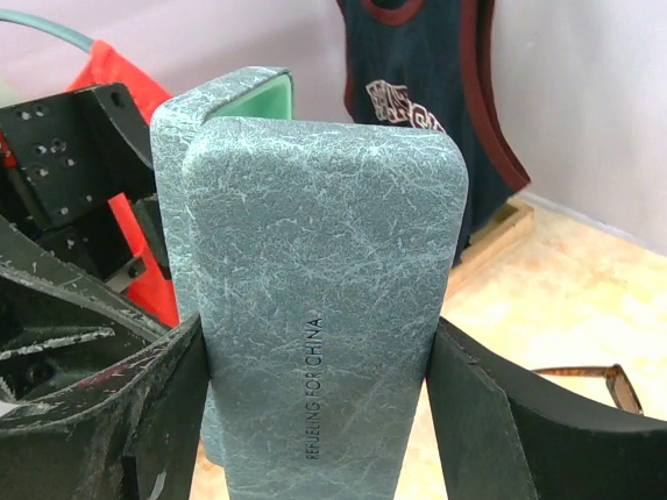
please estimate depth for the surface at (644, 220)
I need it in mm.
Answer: 620 millimeters.
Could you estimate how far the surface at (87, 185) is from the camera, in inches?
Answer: 8.2 inches.
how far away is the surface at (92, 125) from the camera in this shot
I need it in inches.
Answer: 8.3 inches.
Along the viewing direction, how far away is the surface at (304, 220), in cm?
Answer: 10.7 centimeters.
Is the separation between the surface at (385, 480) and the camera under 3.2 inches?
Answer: No.
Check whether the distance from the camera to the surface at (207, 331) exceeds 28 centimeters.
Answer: No.
